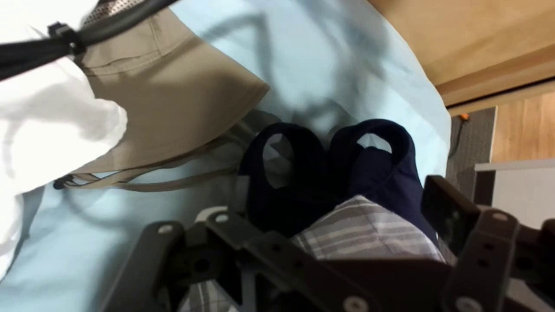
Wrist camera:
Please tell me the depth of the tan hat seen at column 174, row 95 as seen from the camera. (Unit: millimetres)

~261 millimeters.

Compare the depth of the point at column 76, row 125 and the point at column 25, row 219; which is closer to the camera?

The point at column 76, row 125.

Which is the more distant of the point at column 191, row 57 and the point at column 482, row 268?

The point at column 191, row 57.

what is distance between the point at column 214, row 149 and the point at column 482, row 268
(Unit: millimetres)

~230 millimeters.

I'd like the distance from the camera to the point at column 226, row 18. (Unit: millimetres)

~294 millimeters.

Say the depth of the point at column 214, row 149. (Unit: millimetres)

~282 millimeters.

